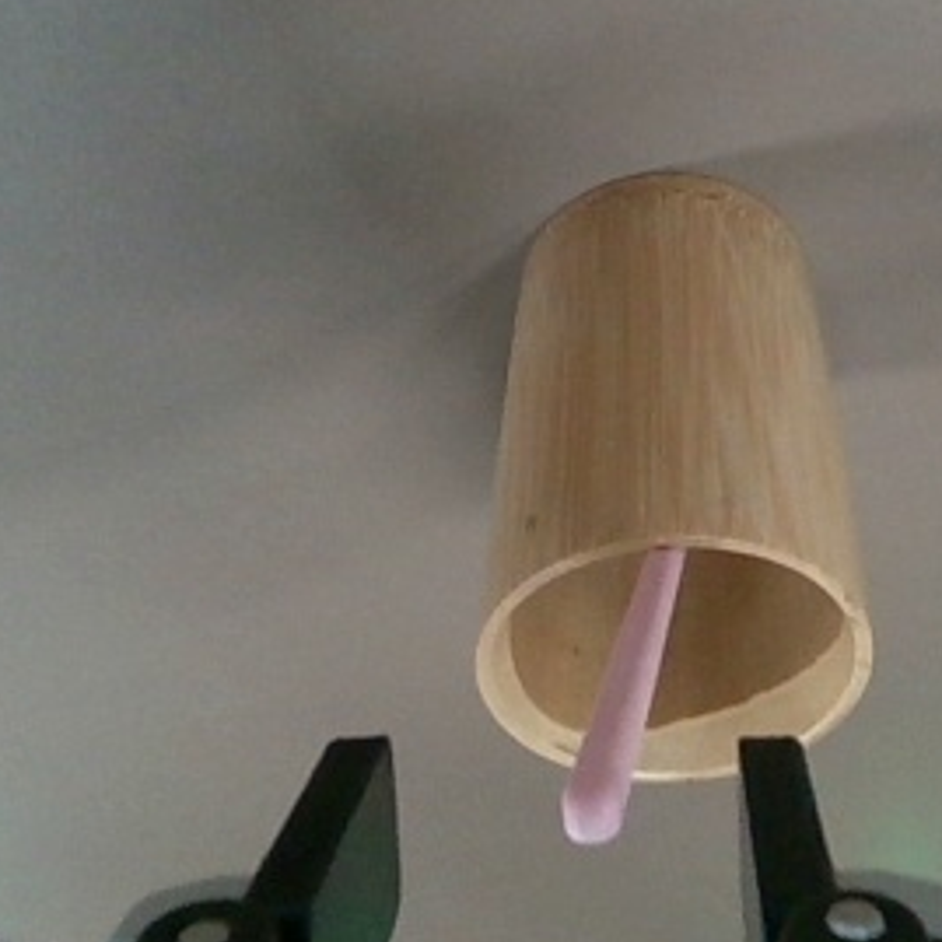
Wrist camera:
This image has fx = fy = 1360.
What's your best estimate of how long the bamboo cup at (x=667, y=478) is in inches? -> about 5.8 inches
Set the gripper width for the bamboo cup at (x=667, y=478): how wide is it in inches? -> about 3.1 inches
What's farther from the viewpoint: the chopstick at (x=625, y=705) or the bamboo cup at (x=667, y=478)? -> the bamboo cup
